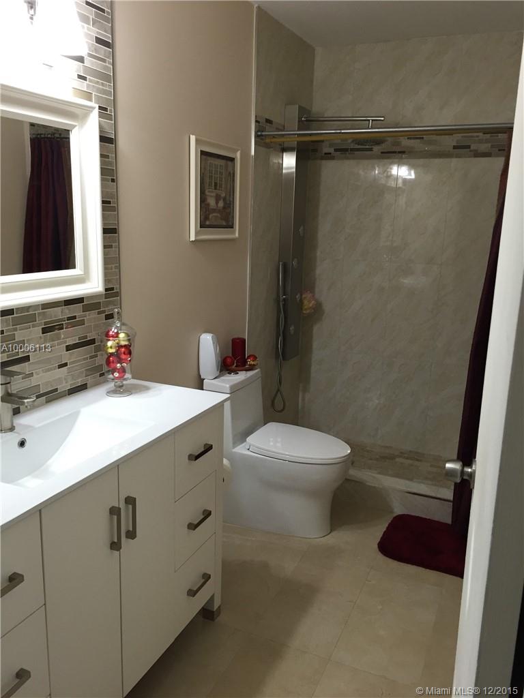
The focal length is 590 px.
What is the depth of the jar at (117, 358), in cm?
198.9
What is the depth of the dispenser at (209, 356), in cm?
269.5
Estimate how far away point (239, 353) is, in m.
2.933
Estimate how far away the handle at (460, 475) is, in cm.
130.0
